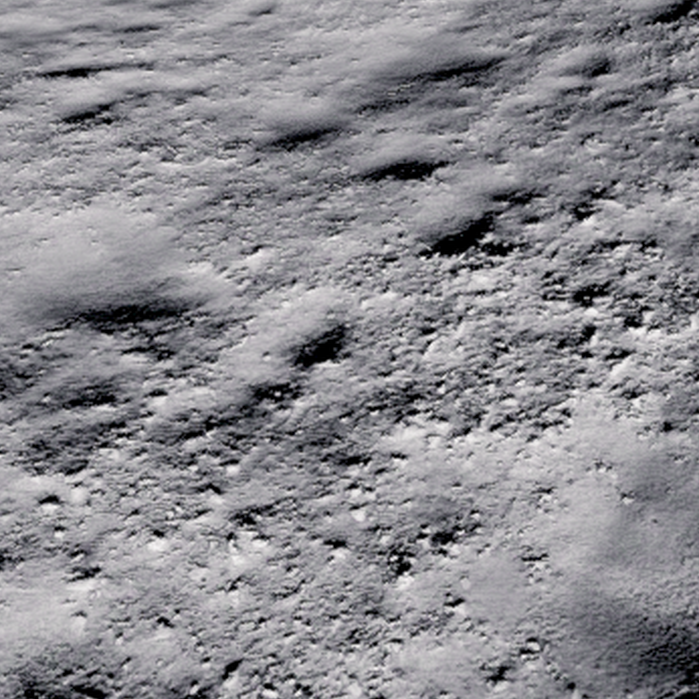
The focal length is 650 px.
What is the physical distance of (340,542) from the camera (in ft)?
10.2

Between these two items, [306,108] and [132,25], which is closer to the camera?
[306,108]

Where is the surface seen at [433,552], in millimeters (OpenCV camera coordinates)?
(409, 990, 3026)

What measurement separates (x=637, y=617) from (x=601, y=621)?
0.16 m

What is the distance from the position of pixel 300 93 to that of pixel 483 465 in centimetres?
468

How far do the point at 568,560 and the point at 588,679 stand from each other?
0.55 meters

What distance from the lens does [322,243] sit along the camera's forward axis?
470 cm

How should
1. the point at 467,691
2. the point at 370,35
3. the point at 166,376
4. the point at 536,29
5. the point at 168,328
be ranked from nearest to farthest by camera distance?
the point at 467,691 → the point at 166,376 → the point at 168,328 → the point at 536,29 → the point at 370,35

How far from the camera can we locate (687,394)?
3477mm

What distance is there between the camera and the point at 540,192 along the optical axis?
190 inches

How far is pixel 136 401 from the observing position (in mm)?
3878

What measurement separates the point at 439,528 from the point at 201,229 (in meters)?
3.05

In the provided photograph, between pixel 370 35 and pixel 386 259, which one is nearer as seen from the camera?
pixel 386 259

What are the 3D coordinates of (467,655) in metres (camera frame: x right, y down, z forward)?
(0.51, 1.33, 2.66)

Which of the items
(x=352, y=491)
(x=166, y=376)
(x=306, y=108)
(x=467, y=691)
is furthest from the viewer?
(x=306, y=108)

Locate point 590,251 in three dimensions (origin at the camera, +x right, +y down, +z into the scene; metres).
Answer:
(1.62, -0.64, 4.33)

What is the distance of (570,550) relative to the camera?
2.97 m

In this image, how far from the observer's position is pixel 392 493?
3.28 metres

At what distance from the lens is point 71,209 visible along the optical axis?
542 cm

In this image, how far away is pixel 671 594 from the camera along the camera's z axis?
272cm

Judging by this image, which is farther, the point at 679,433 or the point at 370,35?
the point at 370,35

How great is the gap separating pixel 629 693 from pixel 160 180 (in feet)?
16.5

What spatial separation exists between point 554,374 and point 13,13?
27.8ft
